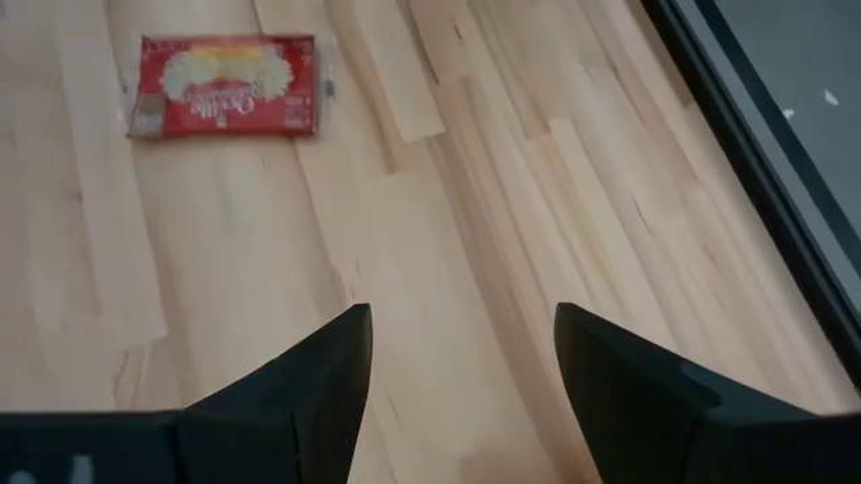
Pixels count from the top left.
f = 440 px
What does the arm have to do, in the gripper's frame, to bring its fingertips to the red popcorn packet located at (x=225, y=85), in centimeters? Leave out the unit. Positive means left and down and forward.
(19.6, -5.3, 32.8)
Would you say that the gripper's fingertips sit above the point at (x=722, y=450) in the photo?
yes
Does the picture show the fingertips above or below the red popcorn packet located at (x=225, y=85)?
below
